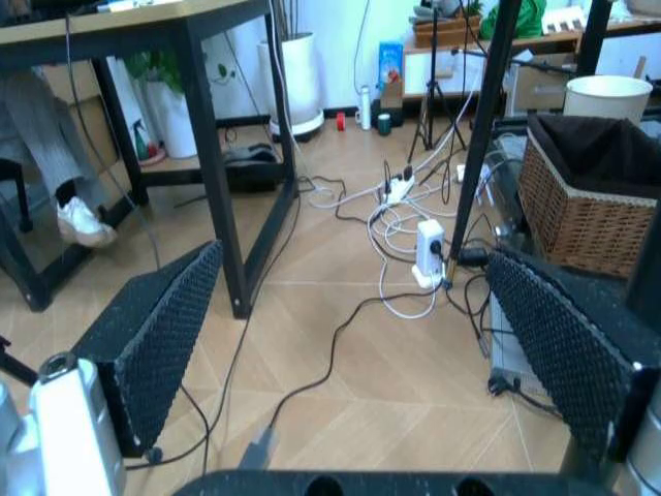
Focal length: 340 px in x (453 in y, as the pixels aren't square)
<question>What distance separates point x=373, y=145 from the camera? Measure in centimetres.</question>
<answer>210.9 cm</answer>
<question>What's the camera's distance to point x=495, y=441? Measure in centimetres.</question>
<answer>76.4 cm</answer>
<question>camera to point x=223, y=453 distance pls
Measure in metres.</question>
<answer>0.817 m</answer>
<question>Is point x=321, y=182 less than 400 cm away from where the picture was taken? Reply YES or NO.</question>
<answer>YES</answer>
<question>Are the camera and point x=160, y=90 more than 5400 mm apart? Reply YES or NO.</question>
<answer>NO</answer>
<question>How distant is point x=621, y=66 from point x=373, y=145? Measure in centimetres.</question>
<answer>145.2 cm</answer>
